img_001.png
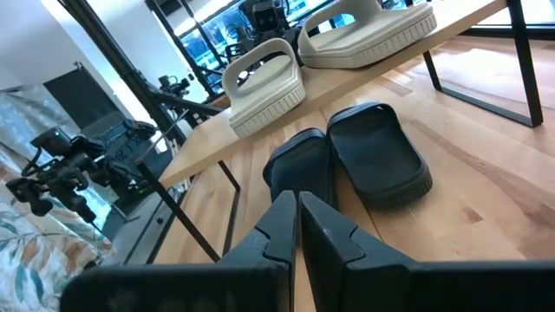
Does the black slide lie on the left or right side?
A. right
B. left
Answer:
A.
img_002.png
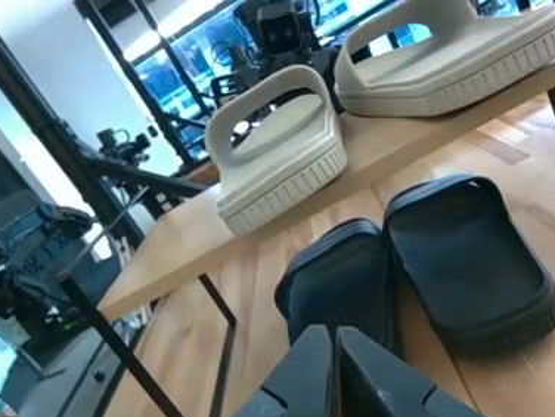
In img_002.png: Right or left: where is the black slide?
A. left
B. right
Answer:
B.
